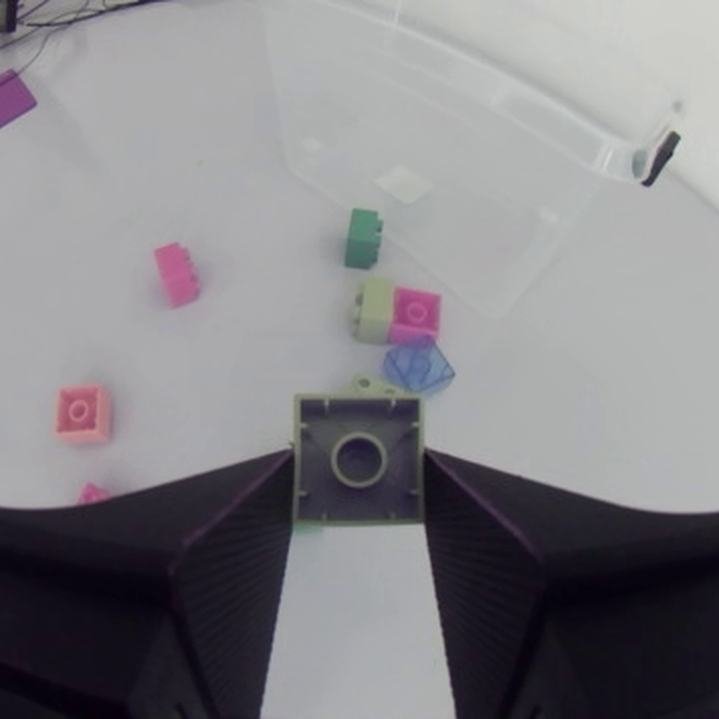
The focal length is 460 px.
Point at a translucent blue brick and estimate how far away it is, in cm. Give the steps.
Position in the image: (417, 368)
Edges: (398, 346), (436, 391)
Size in the image = sqrt((436 - 398)^2 + (391 - 346)^2) = 59 px
Physical size: about 3.6 cm
Depth = focal length * physical size / size in the image = 460 * 3.6 / 59 = 28.1 cm
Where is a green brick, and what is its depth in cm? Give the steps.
Position in the image: (366, 239)
Edges: (358, 270), (368, 210)
Size in the image = sqrt((368 - 358)^2 + (270 - 210)^2) = 61 px
Physical size: about 4.4 cm
Depth = focal length * physical size / size in the image = 460 * 4.4 / 61 = 33.2 cm
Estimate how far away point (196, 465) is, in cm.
25.1
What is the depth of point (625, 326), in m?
0.338
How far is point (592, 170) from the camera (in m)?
0.171
